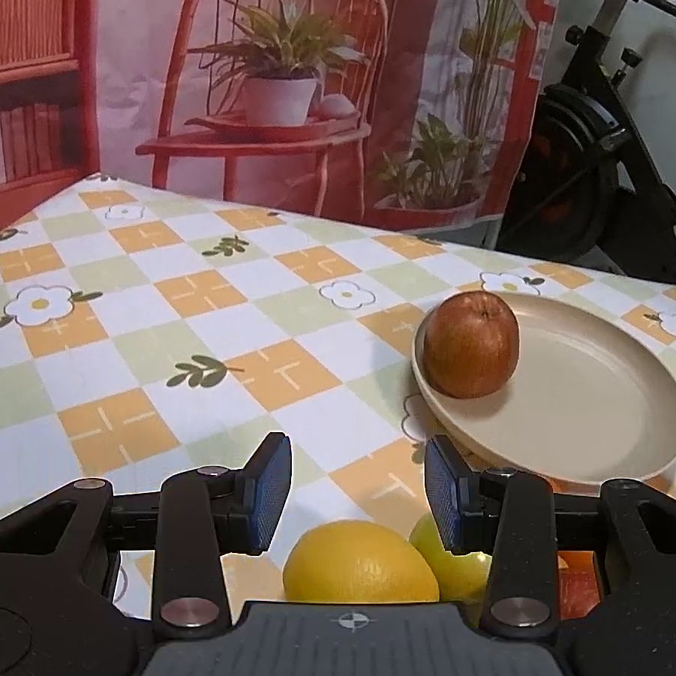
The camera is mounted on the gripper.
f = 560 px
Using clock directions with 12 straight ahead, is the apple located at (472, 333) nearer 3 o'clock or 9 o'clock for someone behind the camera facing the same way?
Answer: 3 o'clock.
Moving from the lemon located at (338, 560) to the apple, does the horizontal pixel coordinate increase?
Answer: Yes.
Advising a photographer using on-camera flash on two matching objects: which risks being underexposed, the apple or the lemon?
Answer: The apple.
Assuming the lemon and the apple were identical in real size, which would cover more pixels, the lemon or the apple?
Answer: The lemon.
